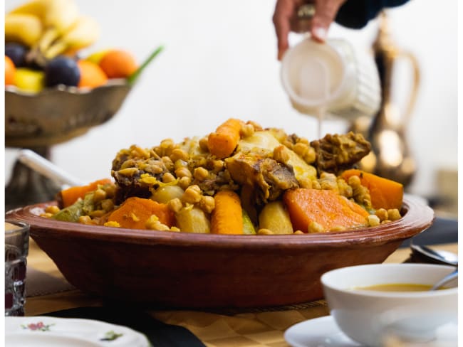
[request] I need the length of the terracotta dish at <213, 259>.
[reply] Best guess, 0.304 m.
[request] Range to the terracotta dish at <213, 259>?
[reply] Estimated at 0.786 m.
